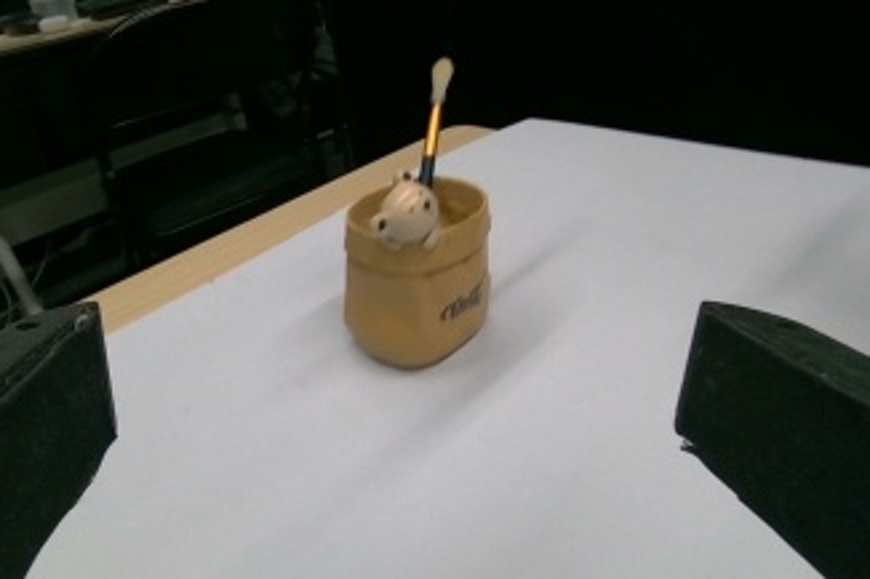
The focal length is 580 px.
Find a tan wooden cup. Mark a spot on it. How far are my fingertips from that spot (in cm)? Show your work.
Where the fingertips would meet: pixel (406, 330), depth ≈ 11.2 cm
Tan wooden cup: pixel (414, 300), depth ≈ 28.9 cm
Ahead = object depth − fingertip depth = 28.9 − 11.2 = 17.7 cm
Right of the fingertips ≈ 2.0 cm
Down from the fingertips ≈ -1.2 cm
Distance = √(ahead² + right² + down²) = √(17.7² + 2.0² + (-1.2)²) = 17.9 cm
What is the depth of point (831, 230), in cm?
37.3
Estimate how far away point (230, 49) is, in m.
1.002
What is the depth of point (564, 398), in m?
0.285
